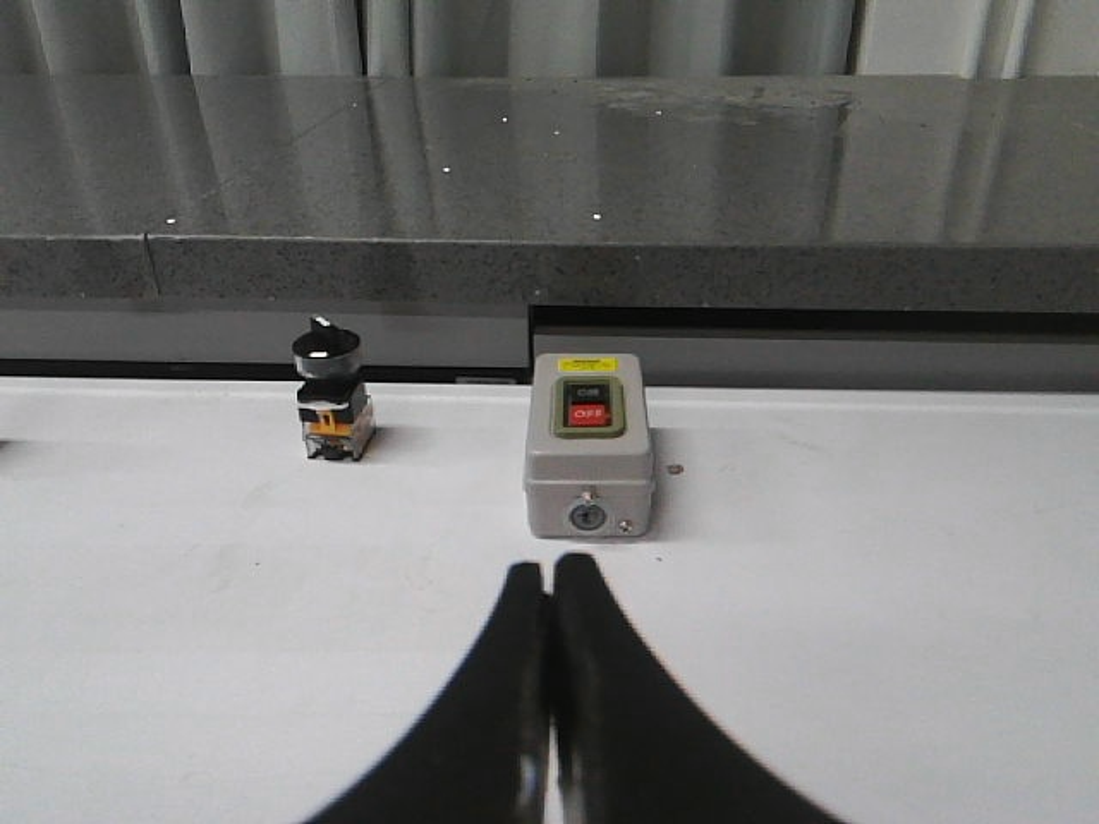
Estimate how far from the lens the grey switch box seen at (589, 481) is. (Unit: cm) Around 37.7 centimetres
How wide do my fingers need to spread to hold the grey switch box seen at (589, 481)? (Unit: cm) Around 5.6 centimetres
